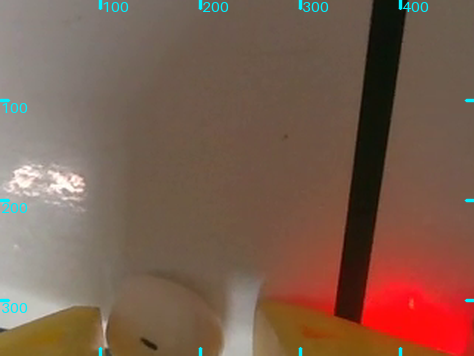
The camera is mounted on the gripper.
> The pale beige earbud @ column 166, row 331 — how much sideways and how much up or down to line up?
Before approaching the pale beige earbud @ column 166, row 331, the arm must first move 0.2 cm left and 0.6 cm up.
